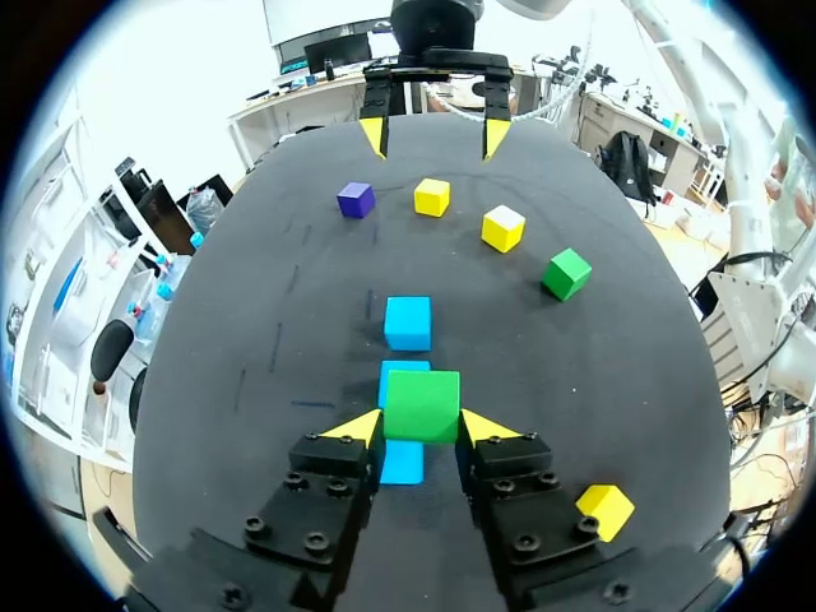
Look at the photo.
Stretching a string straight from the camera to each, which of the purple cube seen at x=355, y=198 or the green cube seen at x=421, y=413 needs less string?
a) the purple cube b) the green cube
b

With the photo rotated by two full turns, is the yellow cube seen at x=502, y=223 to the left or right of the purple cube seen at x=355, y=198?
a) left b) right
b

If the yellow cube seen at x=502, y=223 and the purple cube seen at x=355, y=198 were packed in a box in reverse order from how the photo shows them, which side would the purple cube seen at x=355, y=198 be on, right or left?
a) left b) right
b

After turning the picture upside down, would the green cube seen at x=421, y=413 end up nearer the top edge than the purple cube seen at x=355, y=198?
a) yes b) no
a

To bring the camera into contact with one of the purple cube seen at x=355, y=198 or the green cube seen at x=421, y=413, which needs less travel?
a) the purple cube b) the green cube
b

